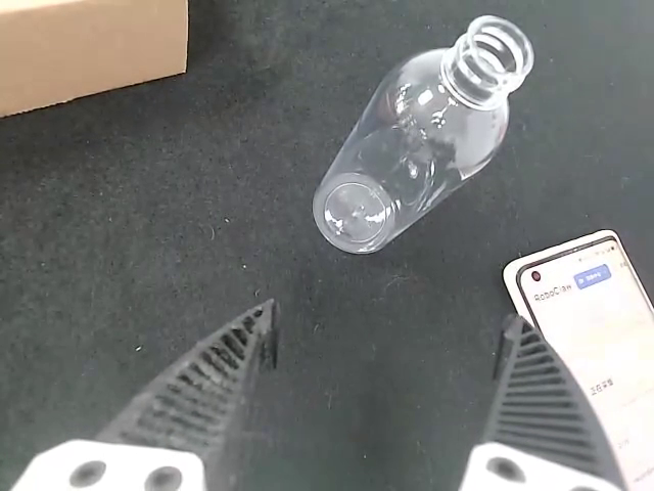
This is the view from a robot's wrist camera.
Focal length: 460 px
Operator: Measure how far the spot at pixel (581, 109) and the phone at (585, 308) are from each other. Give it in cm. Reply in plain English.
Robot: Going straight from the spot at pixel (581, 109) to the phone at (585, 308) covers 11.1 centimetres.
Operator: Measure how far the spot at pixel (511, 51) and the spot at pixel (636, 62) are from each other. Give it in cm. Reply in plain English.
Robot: Going straight from the spot at pixel (511, 51) to the spot at pixel (636, 62) covers 22.8 centimetres.
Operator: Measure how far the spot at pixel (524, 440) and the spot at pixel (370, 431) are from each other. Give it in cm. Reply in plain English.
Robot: Going straight from the spot at pixel (524, 440) to the spot at pixel (370, 431) covers 11.4 centimetres.
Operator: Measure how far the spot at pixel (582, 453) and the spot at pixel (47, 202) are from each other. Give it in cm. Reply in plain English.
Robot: Going straight from the spot at pixel (582, 453) to the spot at pixel (47, 202) covers 18.7 centimetres.
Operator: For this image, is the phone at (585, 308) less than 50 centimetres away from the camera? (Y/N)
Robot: Y.
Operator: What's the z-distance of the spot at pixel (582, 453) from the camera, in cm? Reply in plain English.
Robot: The camera sees the spot at pixel (582, 453) at a depth of 7.7 centimetres.
